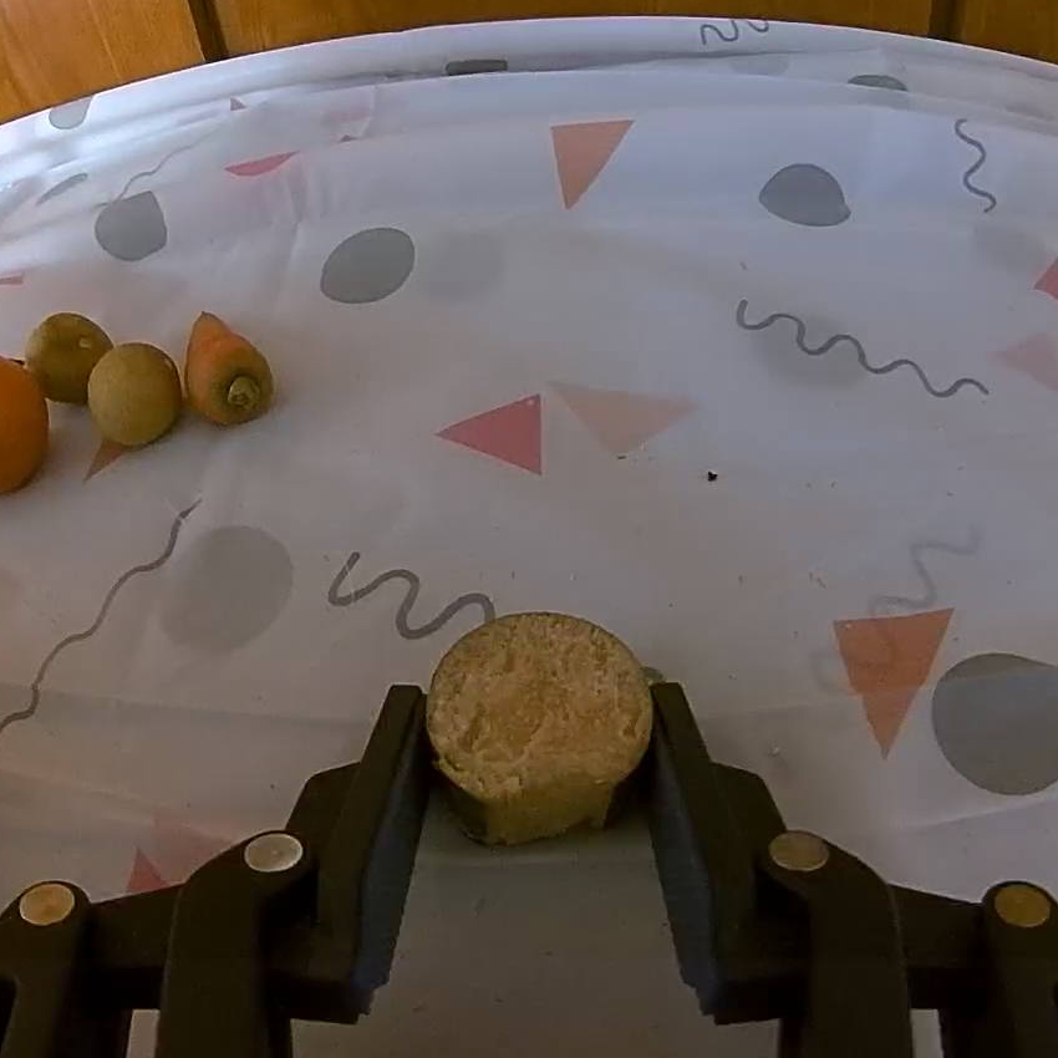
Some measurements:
**If the tan-topped puck were spun around to face directly toward the carrot, which side of the picture would it be facing, right or left?**
Left.

**If I add a logo on one half, which half makes it overlap the carrot, right or left?**
Left.

